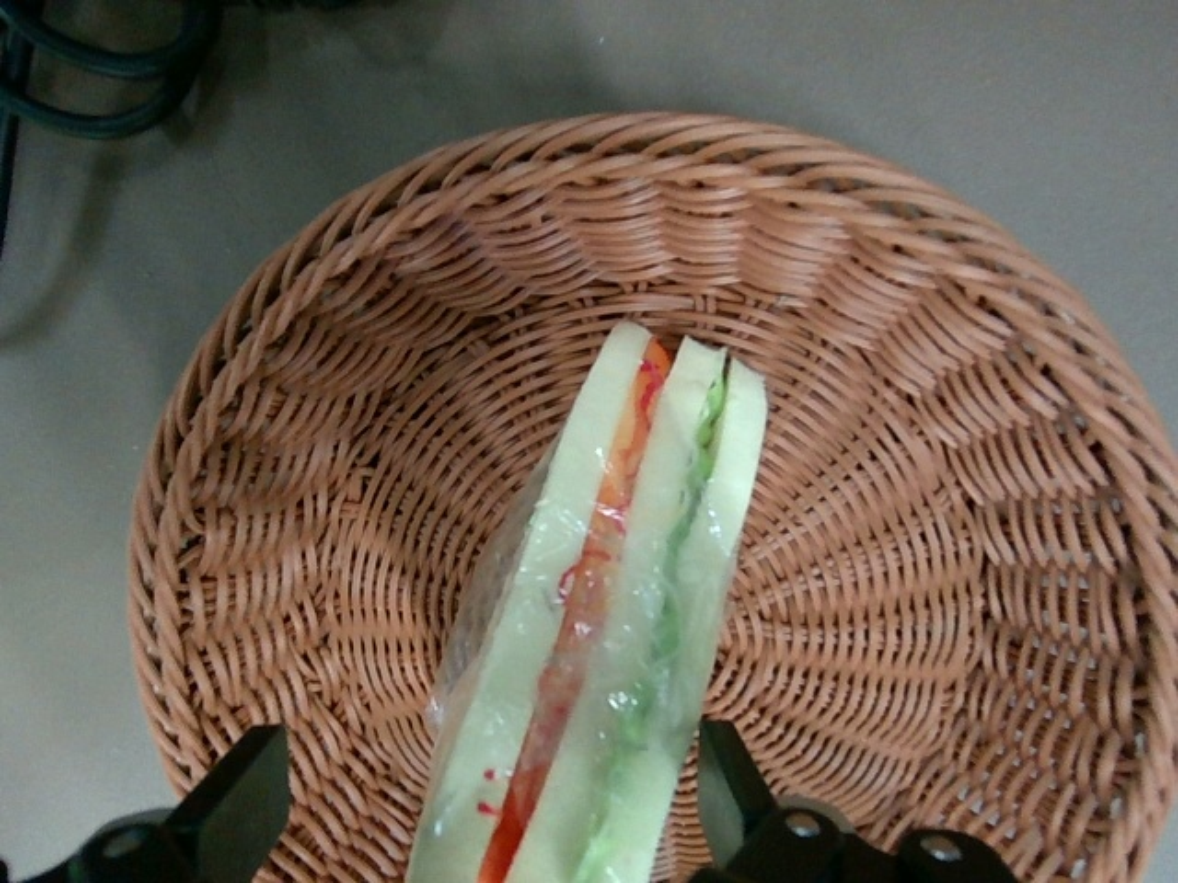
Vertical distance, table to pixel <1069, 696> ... 0.036 m.
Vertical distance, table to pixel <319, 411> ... 0.029 m.
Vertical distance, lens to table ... 0.232 m.
